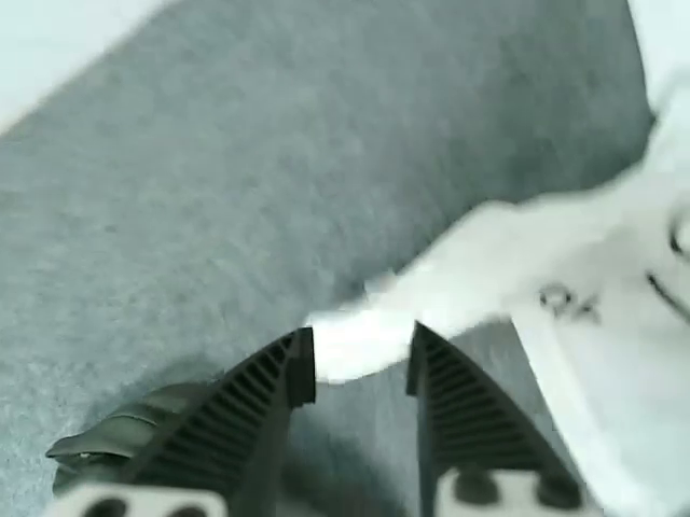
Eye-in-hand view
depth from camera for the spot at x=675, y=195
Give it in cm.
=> 21.1 cm
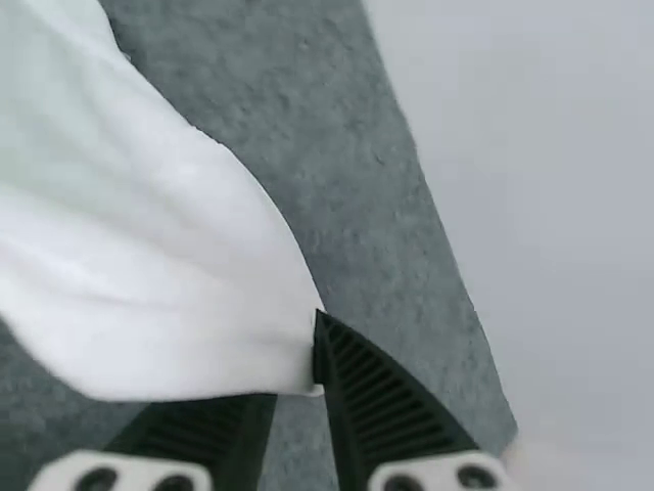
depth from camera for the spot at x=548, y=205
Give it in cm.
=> 33.9 cm
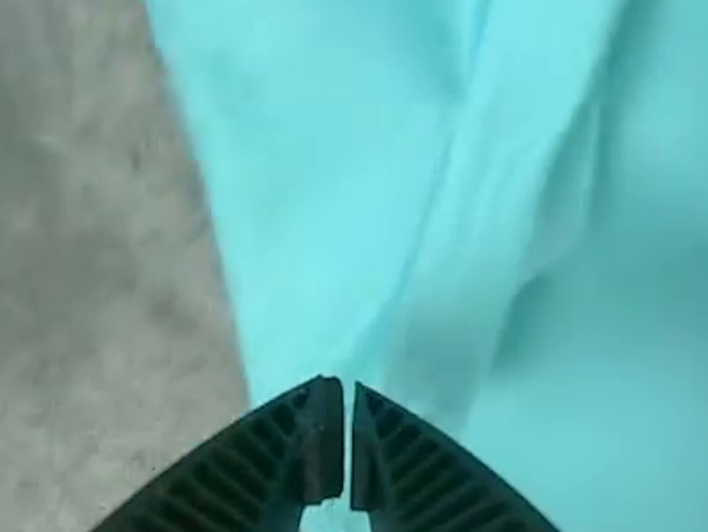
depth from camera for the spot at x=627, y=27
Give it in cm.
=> 13.5 cm
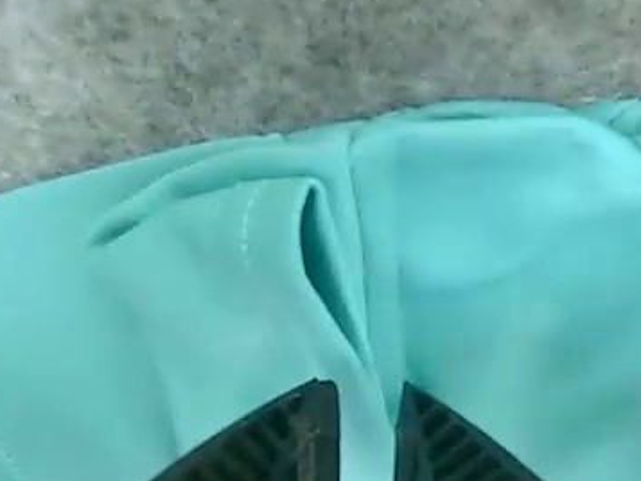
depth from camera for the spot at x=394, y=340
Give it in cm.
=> 14.5 cm
